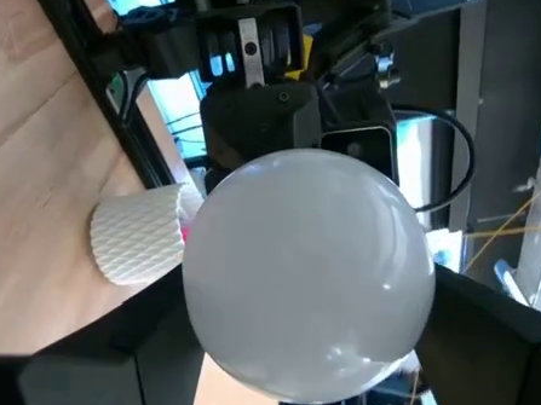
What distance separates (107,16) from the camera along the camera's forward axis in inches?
23.91

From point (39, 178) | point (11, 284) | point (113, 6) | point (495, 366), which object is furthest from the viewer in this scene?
point (113, 6)

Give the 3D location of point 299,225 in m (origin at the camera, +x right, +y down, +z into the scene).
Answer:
(0.006, 0.004, 0.075)

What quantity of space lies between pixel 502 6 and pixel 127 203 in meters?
3.259

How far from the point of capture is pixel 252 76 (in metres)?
0.209

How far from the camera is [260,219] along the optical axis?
0.253 ft

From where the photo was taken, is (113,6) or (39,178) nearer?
(39,178)

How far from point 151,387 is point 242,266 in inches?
1.02

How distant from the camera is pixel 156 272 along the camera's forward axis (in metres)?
0.490

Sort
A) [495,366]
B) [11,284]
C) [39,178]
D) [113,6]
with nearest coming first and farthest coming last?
1. [495,366]
2. [11,284]
3. [39,178]
4. [113,6]

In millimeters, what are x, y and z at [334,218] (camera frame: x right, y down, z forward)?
(12, 3, 75)

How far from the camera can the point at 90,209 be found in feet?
1.634

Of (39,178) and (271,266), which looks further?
(39,178)

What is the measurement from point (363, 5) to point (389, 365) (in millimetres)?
407

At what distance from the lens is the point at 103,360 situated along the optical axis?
0.172ft

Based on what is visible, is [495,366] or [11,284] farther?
[11,284]

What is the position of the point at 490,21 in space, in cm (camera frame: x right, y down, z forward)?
(161.0, -132.7, 284.1)

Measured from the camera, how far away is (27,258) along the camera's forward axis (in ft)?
1.263

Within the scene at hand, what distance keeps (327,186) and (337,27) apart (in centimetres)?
36.0

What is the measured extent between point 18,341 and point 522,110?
12.440 feet

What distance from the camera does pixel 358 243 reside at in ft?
0.244

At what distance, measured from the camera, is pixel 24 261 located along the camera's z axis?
0.381 metres

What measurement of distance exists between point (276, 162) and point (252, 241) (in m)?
0.018
